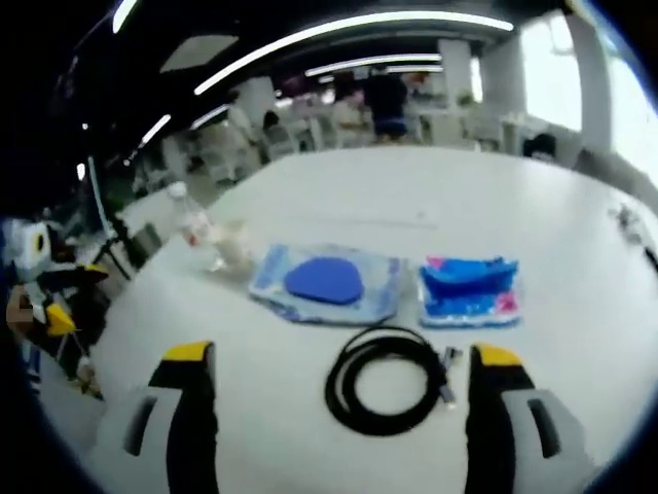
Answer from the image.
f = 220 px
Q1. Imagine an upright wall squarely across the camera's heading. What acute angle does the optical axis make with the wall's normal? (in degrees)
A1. 36 deg

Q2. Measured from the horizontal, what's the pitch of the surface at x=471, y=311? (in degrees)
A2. 7 deg

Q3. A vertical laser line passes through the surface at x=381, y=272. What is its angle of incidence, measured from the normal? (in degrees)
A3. 6 deg

